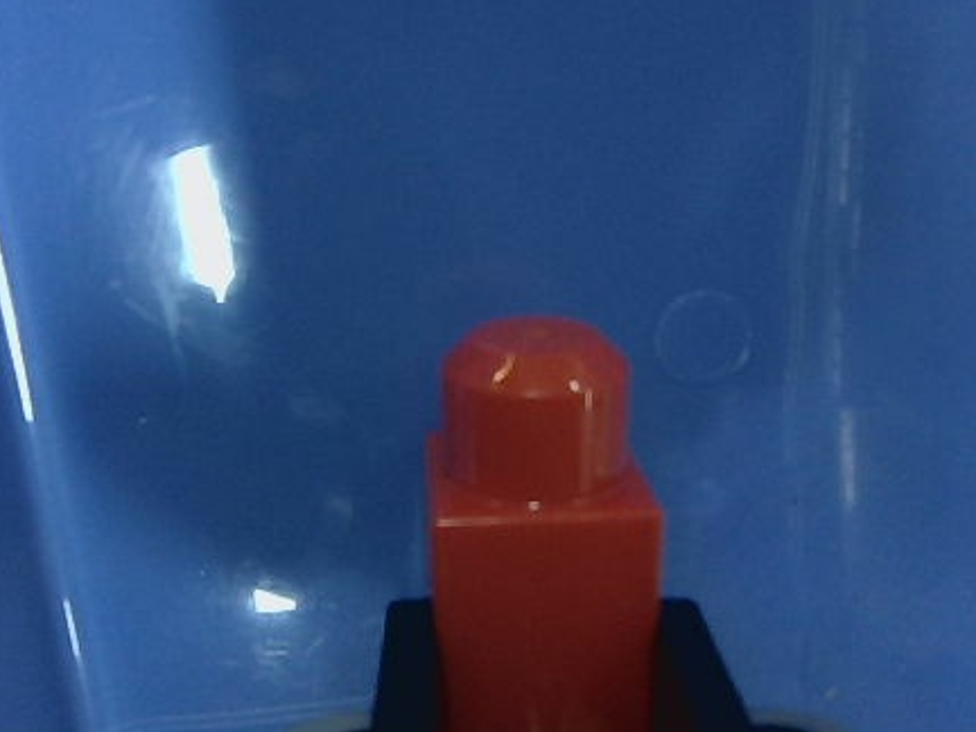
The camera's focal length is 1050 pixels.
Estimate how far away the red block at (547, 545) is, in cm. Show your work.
Physical size ≈ 3.0 cm
Endpoints: (434, 550), (660, 542)
Size in the image = √((660 - 434)² + (550 - 542)²) = 226 px
Distance = focal length × physical size / size in the image = 1050 × 3.0 / 226 = 13.9 cm
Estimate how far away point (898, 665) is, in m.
0.193
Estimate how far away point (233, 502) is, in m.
0.168
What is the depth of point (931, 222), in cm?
17.2
